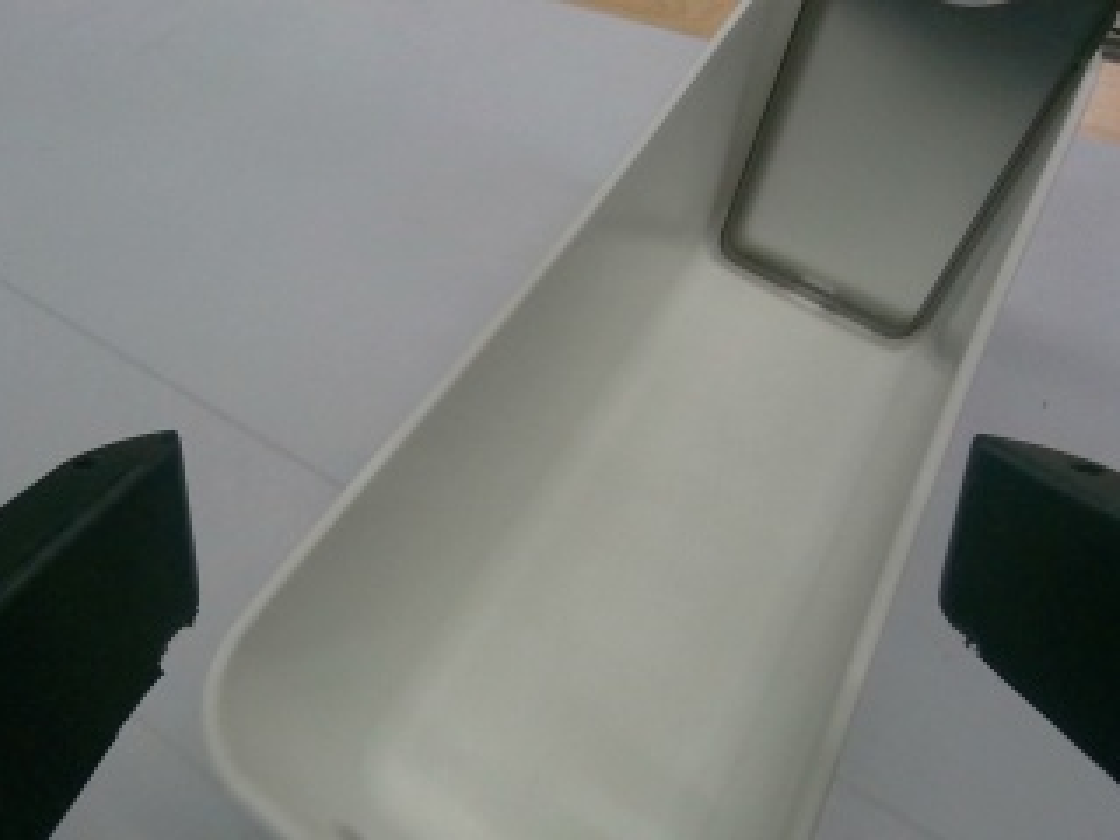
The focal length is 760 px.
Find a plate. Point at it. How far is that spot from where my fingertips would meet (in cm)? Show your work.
Where the fingertips would meet: pixel (556, 463), depth ≈ 11.2 cm
Plate: pixel (890, 159), depth ≈ 24.8 cm
Forward = object depth - fingertip depth = 24.8 - 11.2 = 13.6 cm
Right of the fingertips ≈ 12.0 cm
Down from the fingertips ≈ -9.2 cm
Total distance = sqrt(forward^2 + right^2 + down^2) = sqrt(13.6^2 + 12.0^2 + (-9.2)^2) = 20.3 cm
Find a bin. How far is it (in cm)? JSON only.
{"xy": [631, 526], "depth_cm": 24.5}
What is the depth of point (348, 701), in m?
0.20
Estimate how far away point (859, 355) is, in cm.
27.3
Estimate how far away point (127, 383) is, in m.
0.30
